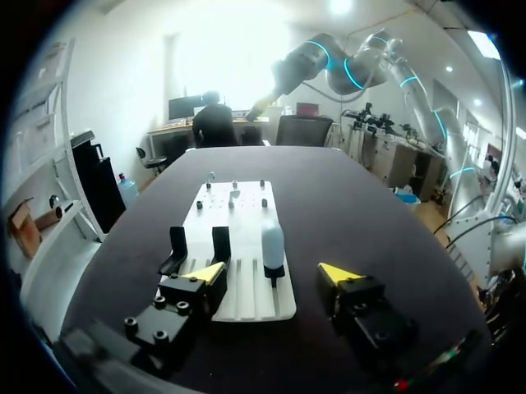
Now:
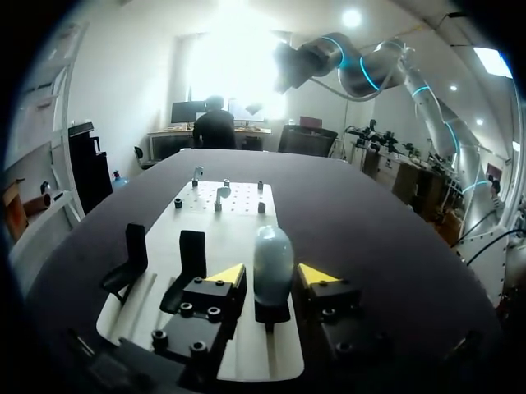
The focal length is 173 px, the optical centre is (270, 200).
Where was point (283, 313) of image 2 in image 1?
[281, 271]
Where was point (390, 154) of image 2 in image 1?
[387, 136]
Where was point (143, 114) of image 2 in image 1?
[141, 115]
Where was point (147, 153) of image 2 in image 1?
[149, 152]
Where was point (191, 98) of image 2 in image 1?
[186, 94]
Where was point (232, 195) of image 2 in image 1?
[241, 195]
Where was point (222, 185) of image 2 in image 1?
[231, 185]
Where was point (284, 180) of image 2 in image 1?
[284, 175]
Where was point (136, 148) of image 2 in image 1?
[138, 149]
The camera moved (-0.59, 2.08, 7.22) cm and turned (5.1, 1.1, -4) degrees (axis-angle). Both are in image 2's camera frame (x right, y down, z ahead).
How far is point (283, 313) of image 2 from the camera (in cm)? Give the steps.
Match in image 1: (281, 271)
Lens distortion: too large to triangulate
Depth by eye ≈ 8.6 cm
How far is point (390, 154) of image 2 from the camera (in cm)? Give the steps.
Match in image 1: (387, 136)
Lens distortion: too large to triangulate
Depth by eye ≈ 149.4 cm
